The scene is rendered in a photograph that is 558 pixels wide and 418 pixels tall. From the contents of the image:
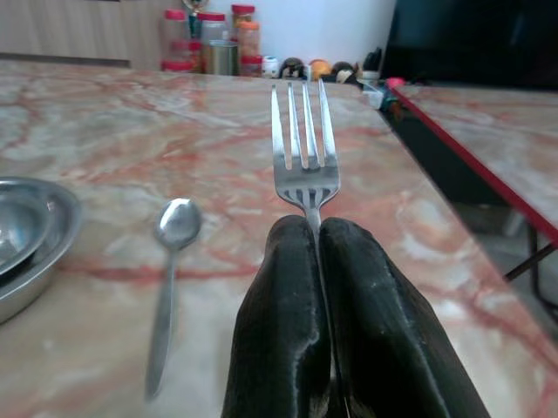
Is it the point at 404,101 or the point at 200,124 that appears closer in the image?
the point at 200,124

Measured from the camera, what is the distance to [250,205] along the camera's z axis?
14.48 inches

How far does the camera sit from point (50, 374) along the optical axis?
0.664 ft

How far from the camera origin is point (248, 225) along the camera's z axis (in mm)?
337

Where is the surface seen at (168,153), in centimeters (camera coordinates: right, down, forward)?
(-14.5, -7.0, 46.6)

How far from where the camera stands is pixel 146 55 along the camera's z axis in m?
1.072

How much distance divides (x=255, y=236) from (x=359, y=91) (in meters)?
0.649

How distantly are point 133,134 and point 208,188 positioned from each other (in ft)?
0.648

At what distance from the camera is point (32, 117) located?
54.9 cm

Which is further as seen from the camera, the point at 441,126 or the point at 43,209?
the point at 441,126

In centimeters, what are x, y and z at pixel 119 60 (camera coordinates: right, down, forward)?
(-44.8, -41.1, 98.1)

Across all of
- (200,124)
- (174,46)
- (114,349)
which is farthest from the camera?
(174,46)

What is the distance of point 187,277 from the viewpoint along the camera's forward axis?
27.4cm

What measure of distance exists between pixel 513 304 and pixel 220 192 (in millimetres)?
287

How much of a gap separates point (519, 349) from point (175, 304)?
0.239 metres

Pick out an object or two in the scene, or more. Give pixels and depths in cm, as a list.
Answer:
- fork [307,180]: 12.5 cm

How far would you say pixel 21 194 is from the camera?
28.2 cm

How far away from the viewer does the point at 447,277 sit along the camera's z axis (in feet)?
0.961
